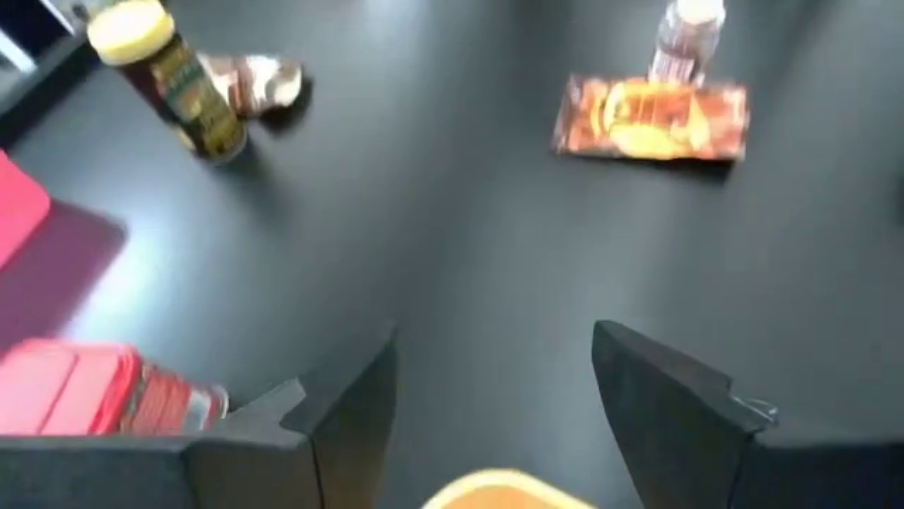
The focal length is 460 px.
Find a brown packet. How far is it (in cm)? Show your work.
Location: (639, 119)
Endpoints: (560, 114), (746, 125)
Span in pixels = √((746 - 560)² + (125 - 114)²) = 186 px
Physical span ≈ 12.4 cm
Depth = focal length × physical span / span in pixels = 460 × 12.4 / 186 = 30.7 cm
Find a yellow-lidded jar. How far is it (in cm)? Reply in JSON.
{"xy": [136, 41], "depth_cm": 28.2}
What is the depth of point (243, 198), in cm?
34.5
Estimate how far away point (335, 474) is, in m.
0.07
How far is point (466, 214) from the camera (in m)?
0.32
